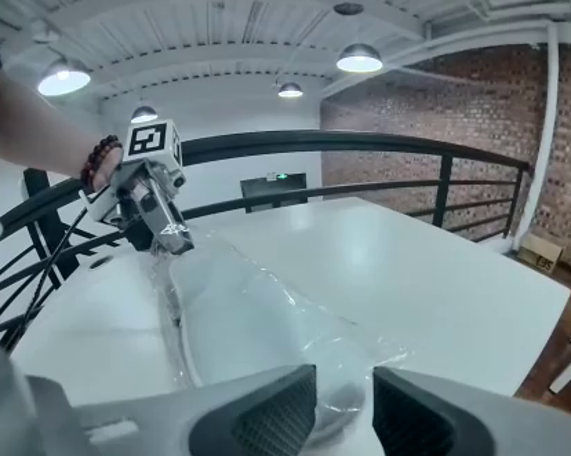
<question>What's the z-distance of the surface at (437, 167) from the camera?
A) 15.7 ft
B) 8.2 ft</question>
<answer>B)</answer>
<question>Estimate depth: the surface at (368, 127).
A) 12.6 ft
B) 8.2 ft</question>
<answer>A)</answer>
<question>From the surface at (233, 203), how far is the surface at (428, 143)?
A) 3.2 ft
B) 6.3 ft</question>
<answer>A)</answer>
